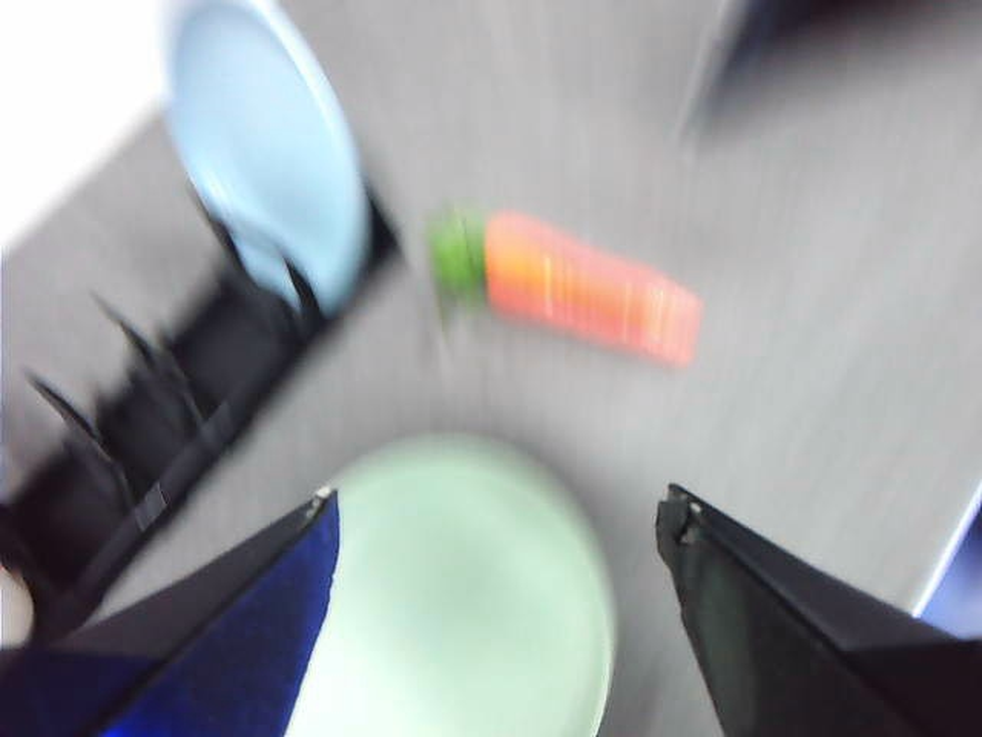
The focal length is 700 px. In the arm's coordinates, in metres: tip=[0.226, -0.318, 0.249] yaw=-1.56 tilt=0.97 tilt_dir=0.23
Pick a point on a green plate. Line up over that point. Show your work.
Green plate: at (459, 599)
Where the gripper would land: (663, 698)
Offset right in the image ≈ -0.101 m
Offset up in the image ≈ 0.052 m
Image right, in the arm's axes = (cos(yaw), sin(yaw)) = (cos(-1.56), sin(-1.56)) = (0.011, -1.000)
Image up, in the arm's axes = (-sin(yaw), cos(yaw)) = (1.000, 0.011)
Move = offset right × image right + offset up × image up = -0.101 × (0.011, -1.000) + 0.052 × (1.000, 0.011) = (0.051, 0.102) m
Goal = tip + move = (0.226, -0.318) + (0.051, 0.102) = (0.277, -0.216) m
Length of the move = √(0.051² + 0.102²) = 0.114 m
Already lined up (within 0.02 m)? 0.114 ≥ 0.02, so no
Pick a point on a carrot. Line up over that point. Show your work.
Carrot: at (591, 292)
Where the gripper would land: (663, 698)
Offset right in the image ≈ -0.012 m
Offset up in the image ≈ 0.234 m
Image right, in the arm's axes = (cos(yaw), sin(yaw)) = (cos(-1.56), sin(-1.56)) = (0.011, -1.000)
Image up, in the arm's axes = (-sin(yaw), cos(yaw)) = (1.000, 0.011)
Move = offset right × image right + offset up × image up = -0.012 × (0.011, -1.000) + 0.234 × (1.000, 0.011) = (0.234, 0.015) m
Goal = tip + move = (0.226, -0.318) + (0.234, 0.015) = (0.460, -0.303) m
Length of the move = √(0.234² + 0.015²) = 0.234 m
Already lined up (within 0.02 m)? 0.234 ≥ 0.02, so no
